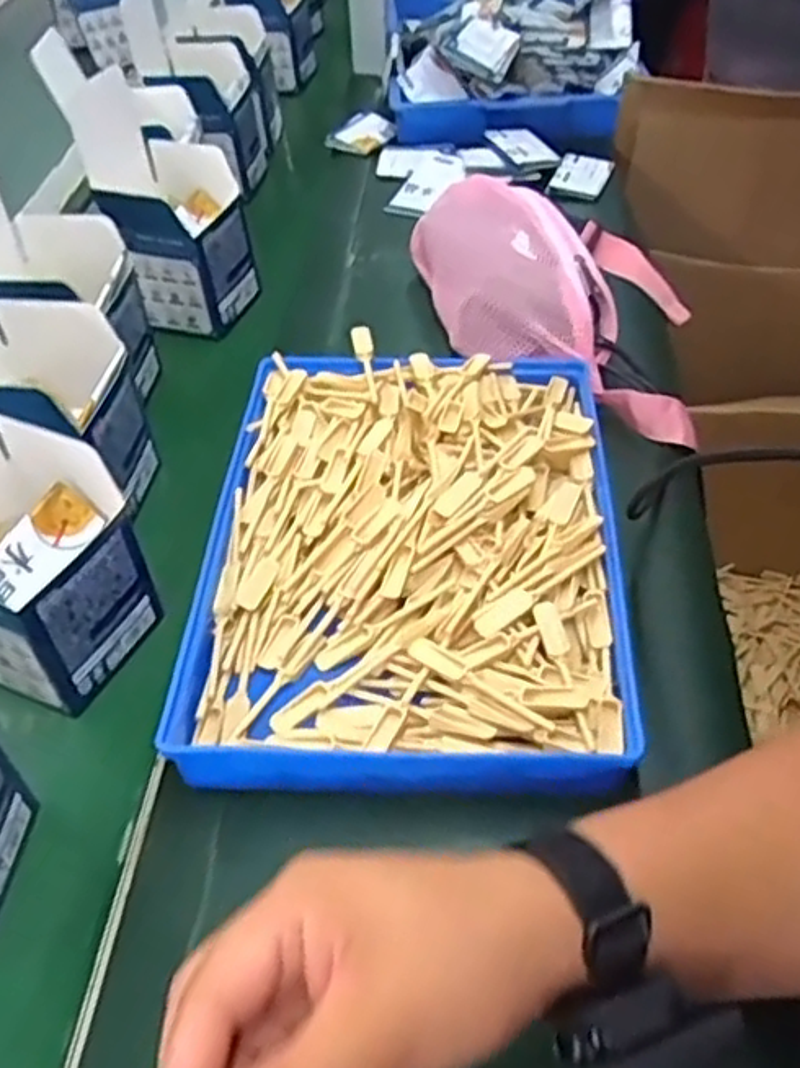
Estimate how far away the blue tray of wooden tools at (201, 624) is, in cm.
54.3
